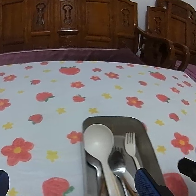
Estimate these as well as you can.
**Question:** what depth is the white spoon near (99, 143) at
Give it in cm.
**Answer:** Looks like 26.8 cm.

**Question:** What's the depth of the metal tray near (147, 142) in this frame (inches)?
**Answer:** Estimated at 10.8 in.

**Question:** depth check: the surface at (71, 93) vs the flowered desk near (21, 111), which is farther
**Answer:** That would be the surface at (71, 93).

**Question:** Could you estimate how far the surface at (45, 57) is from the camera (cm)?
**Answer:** 100.7 cm, roughly.

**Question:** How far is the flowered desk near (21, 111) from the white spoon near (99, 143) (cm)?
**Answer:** 22.9 cm

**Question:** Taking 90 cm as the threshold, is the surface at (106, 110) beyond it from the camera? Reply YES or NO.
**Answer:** NO

